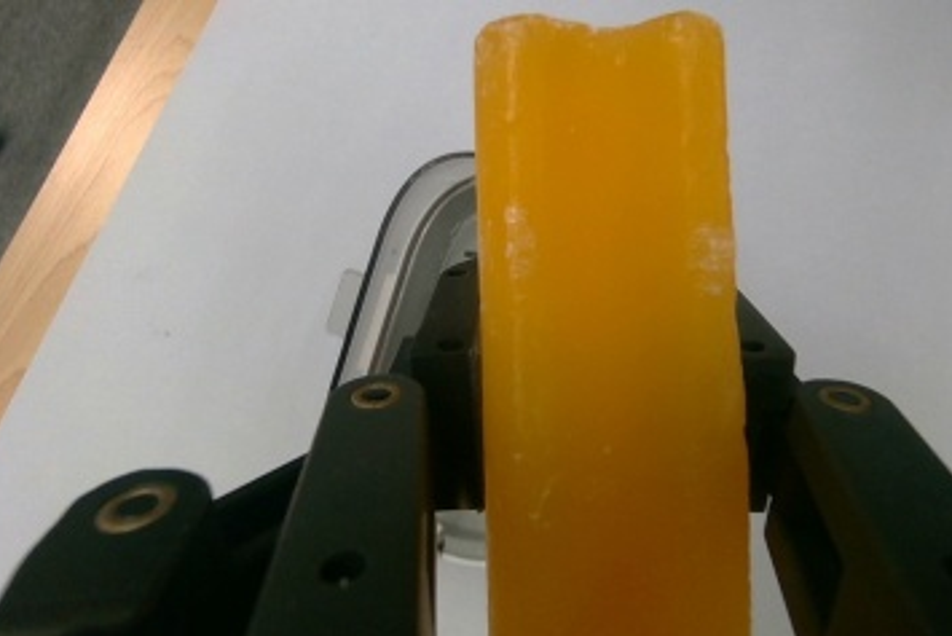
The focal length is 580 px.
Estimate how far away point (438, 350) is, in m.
0.08
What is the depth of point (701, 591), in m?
0.07
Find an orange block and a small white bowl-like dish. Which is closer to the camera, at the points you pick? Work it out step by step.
Orange block: pixel (610, 334), depth ≈ 7.7 cm
Small white bowl-like dish: pixel (384, 269), depth ≈ 18.8 cm
Comparison: 7.7 < 18.8
Closer to the camera: orange block
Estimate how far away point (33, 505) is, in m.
0.24
